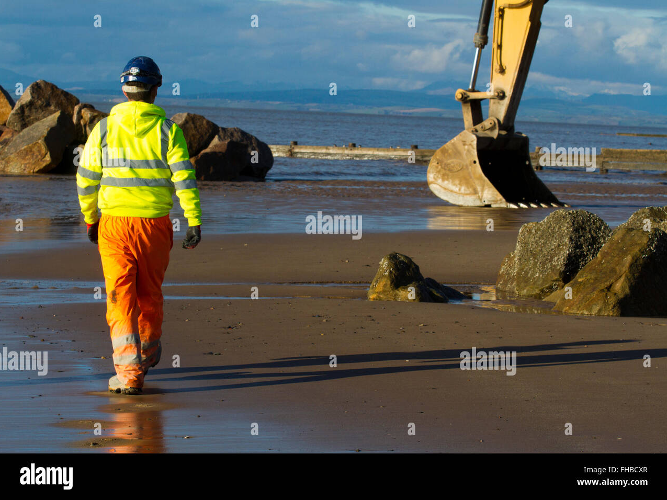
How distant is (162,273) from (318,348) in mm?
1573

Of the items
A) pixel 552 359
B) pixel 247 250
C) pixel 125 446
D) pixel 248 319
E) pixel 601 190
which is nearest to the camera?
pixel 125 446

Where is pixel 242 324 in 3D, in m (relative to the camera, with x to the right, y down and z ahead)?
(-0.78, 0.64, 7.39)

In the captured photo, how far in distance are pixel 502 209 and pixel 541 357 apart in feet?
43.3

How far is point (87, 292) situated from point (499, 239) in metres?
6.91

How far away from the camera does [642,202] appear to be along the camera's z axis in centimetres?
2375

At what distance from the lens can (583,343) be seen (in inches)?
269

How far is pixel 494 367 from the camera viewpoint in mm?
6027

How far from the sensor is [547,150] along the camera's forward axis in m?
45.2

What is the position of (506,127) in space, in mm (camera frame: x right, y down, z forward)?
(3939, -2790, 19718)

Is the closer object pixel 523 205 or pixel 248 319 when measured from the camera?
pixel 248 319

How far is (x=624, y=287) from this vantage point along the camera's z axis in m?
8.17

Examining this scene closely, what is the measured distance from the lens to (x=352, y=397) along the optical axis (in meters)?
5.25

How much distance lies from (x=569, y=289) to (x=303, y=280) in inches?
131

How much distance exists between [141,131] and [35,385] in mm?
1708

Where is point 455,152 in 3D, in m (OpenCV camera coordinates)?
(2.81, -2.24, 19.97)

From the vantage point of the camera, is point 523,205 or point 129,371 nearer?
point 129,371

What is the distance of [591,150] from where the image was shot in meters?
55.3

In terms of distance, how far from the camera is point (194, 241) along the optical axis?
18.3 ft

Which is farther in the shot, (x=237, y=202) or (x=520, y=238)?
(x=237, y=202)

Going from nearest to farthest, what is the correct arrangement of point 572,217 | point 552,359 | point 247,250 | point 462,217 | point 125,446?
point 125,446 → point 552,359 → point 572,217 → point 247,250 → point 462,217

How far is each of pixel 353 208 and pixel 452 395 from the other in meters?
14.4

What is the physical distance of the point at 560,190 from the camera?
93.2 ft
